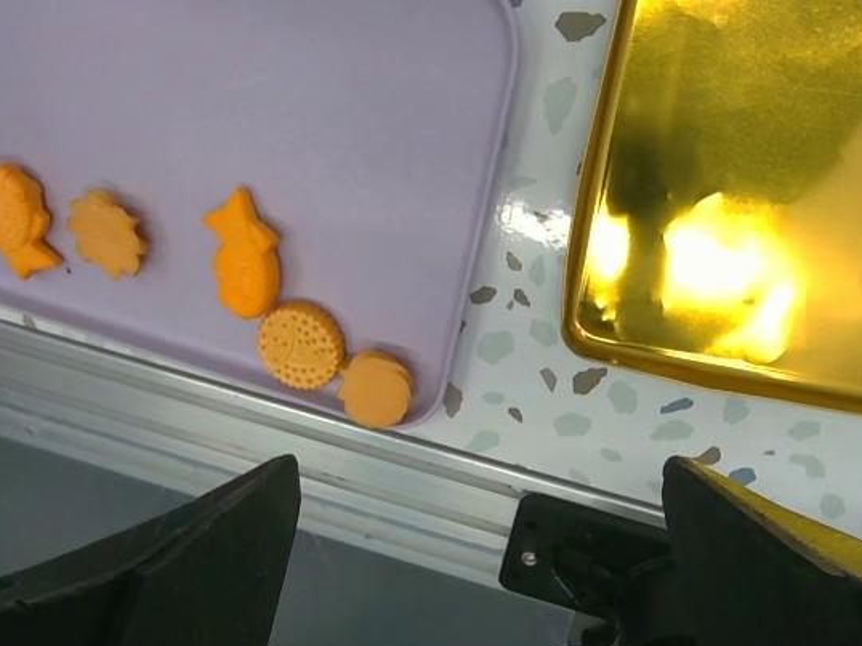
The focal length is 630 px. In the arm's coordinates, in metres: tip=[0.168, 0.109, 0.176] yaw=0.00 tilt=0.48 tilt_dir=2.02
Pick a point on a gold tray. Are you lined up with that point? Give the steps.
Gold tray: at (777, 241)
Where the gripper would land: (559, 282)
Gap right in the image: about 0.093 m
Gap up in the image: about 0.024 m
Image right, in the arm's axes = (cos(yaw), sin(yaw)) = (cos(0.00), sin(0.00)) = (1.000, 0.000)
Image up, in the arm's axes = (-sin(yaw), cos(yaw)) = (0.000, 1.000)
Move = gap right * image right + gap up * image up = 0.093 * (1.000, 0.000) + 0.024 * (0.000, 1.000) = (0.093, 0.024) m
Goal = tip + move = (0.168, 0.109) + (0.093, 0.024) = (0.261, 0.133) m
Distance to move = sqrt(0.093^2 + 0.024^2) = 0.096 m
Lined up (within 0.02 m)? 0.096 >= 0.02, so no
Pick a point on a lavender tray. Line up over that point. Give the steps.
Lavender tray: at (356, 113)
Where the gripper would land: (559, 282)
Gap right in the image: about -0.095 m
Gap up in the image: about 0.072 m
Image right, in the arm's axes = (cos(yaw), sin(yaw)) = (cos(0.00), sin(0.00)) = (1.000, 0.000)
Image up, in the arm's axes = (-sin(yaw), cos(yaw)) = (0.000, 1.000)
Move = gap right * image right + gap up * image up = -0.095 * (1.000, 0.000) + 0.072 * (0.000, 1.000) = (-0.095, 0.072) m
Goal = tip + move = (0.168, 0.109) + (-0.095, 0.072) = (0.073, 0.181) m
Distance to move = sqrt((-0.095)^2 + 0.072^2) = 0.119 m
Lined up before moving (within 0.02 m)? 0.119 >= 0.02, so no
